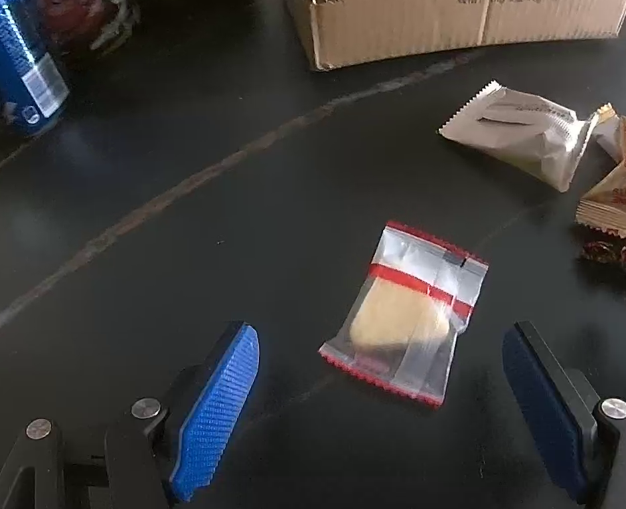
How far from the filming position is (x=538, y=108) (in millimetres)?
154

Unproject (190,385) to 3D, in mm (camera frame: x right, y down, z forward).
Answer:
(-31, 32, 93)

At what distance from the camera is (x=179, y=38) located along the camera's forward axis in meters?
0.263

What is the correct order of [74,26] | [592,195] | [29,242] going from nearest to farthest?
[592,195], [29,242], [74,26]

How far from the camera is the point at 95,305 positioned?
6.40 inches

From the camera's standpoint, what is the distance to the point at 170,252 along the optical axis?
17.0 cm

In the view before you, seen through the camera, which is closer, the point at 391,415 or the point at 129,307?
the point at 391,415

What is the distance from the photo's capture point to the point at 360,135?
0.621 ft

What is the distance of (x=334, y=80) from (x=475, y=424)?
18.5 cm

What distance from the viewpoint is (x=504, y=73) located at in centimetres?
20.2

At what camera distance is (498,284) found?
0.144m

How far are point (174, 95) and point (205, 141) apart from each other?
0.054 m

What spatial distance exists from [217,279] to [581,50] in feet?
0.886

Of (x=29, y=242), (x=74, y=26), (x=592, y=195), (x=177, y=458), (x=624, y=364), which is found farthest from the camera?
(x=74, y=26)

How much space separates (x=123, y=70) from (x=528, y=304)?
11.46 inches

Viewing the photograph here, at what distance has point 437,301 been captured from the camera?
5.35 inches

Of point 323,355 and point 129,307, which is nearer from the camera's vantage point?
point 323,355

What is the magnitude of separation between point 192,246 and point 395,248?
0.085 m

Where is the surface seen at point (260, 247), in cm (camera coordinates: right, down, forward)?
(-2.1, -0.3, 16.6)

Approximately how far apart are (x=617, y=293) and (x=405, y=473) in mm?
110

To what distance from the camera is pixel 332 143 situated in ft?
0.619

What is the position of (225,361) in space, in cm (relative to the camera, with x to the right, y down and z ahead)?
(-2.4, 2.8, 10.4)

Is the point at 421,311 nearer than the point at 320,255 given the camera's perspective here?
Yes
